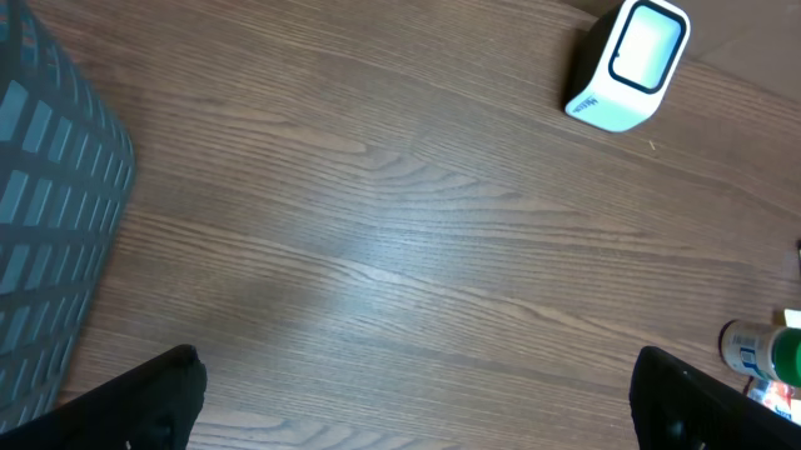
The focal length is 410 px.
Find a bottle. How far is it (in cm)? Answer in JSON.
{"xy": [760, 348], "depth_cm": 47.3}
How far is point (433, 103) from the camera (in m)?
0.452
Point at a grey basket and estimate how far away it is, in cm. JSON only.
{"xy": [65, 139], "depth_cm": 22.5}
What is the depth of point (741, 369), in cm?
50.1
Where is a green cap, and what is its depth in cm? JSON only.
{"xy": [782, 368], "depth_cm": 45.0}
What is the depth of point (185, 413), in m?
0.089
